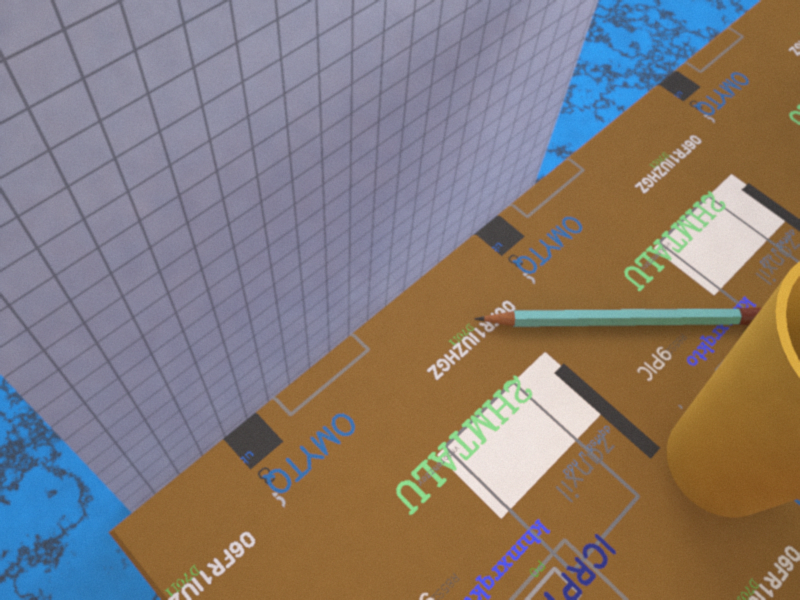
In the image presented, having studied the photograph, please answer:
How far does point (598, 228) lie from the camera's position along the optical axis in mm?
376

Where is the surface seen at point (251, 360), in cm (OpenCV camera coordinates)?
(-19.8, 8.1, 102.5)

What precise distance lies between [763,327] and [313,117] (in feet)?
1.91

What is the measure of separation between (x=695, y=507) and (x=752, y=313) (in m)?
0.10

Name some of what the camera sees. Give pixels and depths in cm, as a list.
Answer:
- pencil [624, 317]: 34.3 cm

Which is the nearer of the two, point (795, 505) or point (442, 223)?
point (795, 505)

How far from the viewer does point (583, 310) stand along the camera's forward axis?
0.34 m

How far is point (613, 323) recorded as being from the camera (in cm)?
34.4

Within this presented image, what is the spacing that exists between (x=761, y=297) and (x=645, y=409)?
0.286 ft

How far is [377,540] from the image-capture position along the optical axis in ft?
0.97

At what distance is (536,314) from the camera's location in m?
0.34

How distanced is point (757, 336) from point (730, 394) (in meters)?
0.03

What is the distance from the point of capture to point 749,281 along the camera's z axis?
36.6cm

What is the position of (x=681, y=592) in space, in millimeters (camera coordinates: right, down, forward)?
(108, 112, 293)

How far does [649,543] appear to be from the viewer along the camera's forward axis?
30.1cm

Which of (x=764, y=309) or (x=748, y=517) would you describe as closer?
(x=764, y=309)

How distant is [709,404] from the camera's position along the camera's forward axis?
27.3 centimetres

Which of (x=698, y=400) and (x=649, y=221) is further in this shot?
(x=649, y=221)
